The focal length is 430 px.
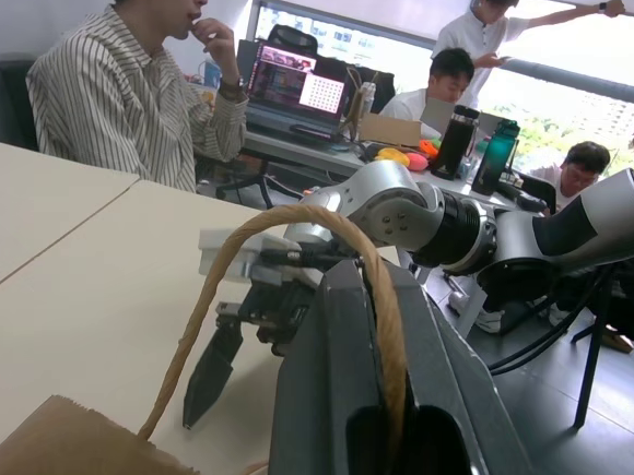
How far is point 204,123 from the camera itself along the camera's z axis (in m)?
1.078

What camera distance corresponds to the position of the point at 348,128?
140.3cm

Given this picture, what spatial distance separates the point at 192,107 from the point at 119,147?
10.08 inches

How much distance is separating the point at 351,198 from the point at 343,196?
0.010m

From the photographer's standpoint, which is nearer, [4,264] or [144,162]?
[4,264]

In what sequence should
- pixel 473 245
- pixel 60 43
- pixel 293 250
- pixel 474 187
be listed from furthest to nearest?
pixel 474 187, pixel 60 43, pixel 473 245, pixel 293 250

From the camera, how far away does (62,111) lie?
88.1cm

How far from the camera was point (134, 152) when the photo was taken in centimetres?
92.4

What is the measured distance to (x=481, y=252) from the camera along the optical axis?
1.171 feet

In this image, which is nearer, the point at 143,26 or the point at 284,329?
the point at 284,329

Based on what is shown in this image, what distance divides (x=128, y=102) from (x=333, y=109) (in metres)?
0.665

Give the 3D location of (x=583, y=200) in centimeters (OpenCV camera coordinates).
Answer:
(21.3, -3.0, 34.6)

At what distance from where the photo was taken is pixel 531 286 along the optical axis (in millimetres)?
359

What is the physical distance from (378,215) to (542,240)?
14.4cm

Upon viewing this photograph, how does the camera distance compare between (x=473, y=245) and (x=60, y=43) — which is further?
(x=60, y=43)

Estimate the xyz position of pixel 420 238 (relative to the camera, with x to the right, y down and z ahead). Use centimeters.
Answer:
(8.1, 0.1, 34.5)

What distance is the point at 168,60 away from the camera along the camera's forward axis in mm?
991

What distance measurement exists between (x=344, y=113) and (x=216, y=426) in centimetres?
125.4

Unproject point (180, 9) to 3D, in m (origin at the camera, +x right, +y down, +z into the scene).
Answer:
(-0.287, -0.482, 0.897)

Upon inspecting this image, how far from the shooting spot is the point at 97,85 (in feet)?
2.834

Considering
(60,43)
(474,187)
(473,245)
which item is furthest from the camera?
(474,187)

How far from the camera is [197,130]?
1083mm
